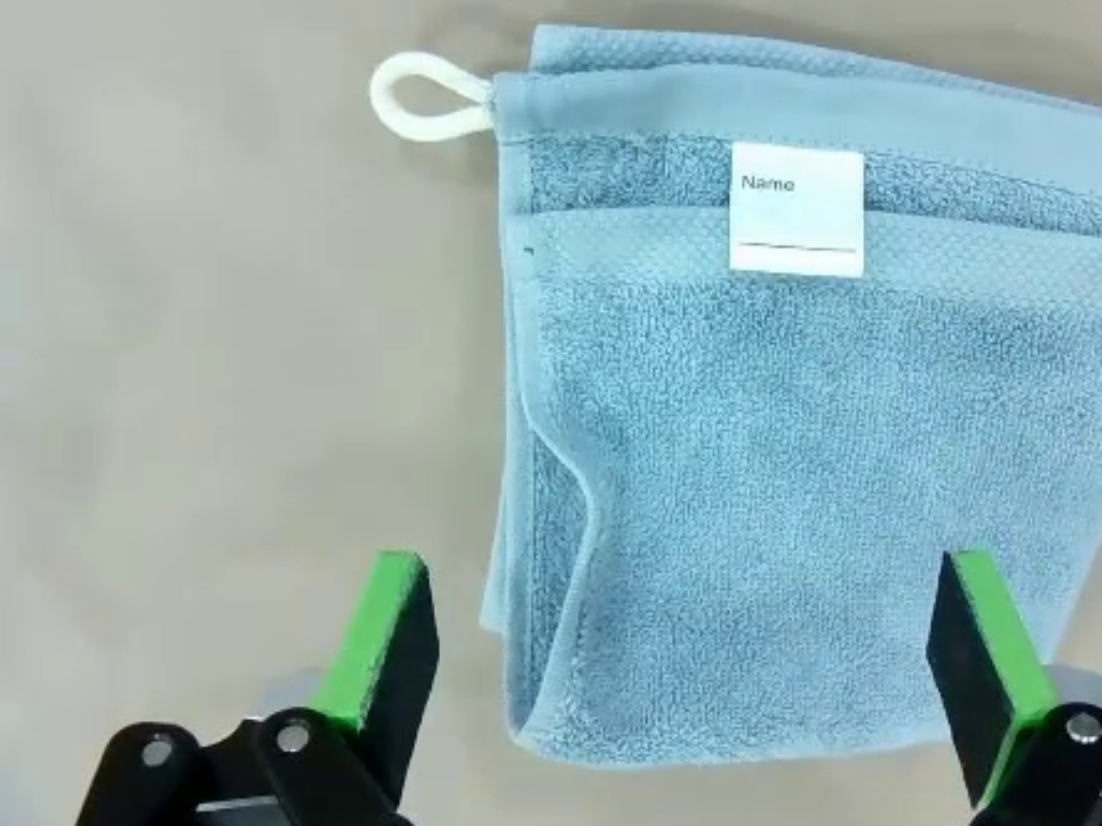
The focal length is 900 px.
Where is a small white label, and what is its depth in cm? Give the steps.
Location: (792, 194)
Edge pixels: (730, 206), (861, 213)
Apparent size = sqrt((861 - 730)^2 + (213 - 206)^2) = 131 px
Real size ≈ 3.0 cm
Depth = focal length * real size / apparent size = 900 * 3.0 / 131 = 20.6 cm
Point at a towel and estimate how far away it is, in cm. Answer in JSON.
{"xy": [748, 457], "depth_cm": 22.2}
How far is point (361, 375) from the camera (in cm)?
24.7
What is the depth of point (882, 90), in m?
0.198
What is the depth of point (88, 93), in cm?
22.6
